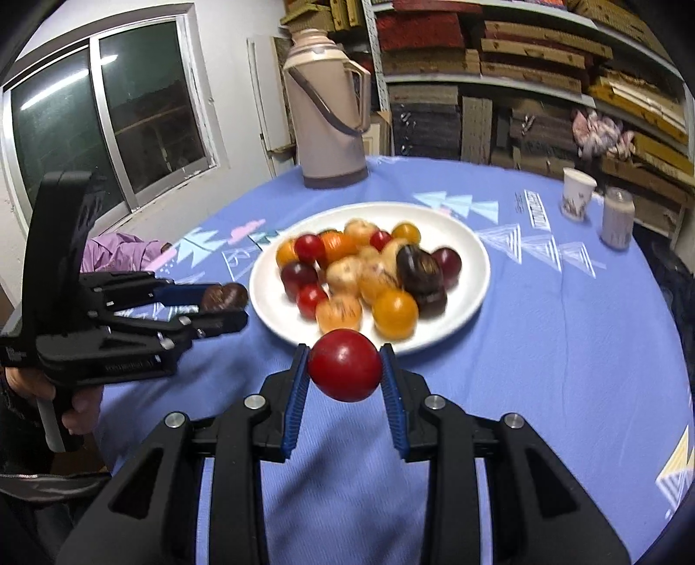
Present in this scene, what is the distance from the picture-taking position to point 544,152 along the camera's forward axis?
3.002ft

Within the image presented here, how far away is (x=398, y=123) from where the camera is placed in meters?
1.290

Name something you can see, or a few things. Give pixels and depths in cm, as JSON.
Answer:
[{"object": "red tomato", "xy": [345, 370], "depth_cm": 10.2}, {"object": "dark fruit", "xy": [223, 297], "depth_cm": 18.1}]

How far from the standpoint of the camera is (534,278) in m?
0.261

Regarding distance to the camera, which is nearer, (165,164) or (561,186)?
(561,186)

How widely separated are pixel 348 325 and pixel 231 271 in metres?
0.228

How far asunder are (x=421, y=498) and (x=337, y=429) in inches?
3.19

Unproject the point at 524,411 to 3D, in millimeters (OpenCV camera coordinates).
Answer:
(140, 97, 154)

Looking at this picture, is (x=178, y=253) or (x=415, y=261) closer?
(x=415, y=261)

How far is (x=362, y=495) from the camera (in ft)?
0.444

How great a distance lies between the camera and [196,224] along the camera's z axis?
128.3 centimetres

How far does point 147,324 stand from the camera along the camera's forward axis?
11.8 cm

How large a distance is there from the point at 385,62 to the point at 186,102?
1134 mm

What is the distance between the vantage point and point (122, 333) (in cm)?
11.0

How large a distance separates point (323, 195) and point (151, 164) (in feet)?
3.946

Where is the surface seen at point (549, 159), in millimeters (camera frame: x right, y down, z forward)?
(1025, -631, 918)

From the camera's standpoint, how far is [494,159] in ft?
3.728

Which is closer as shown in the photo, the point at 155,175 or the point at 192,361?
the point at 192,361
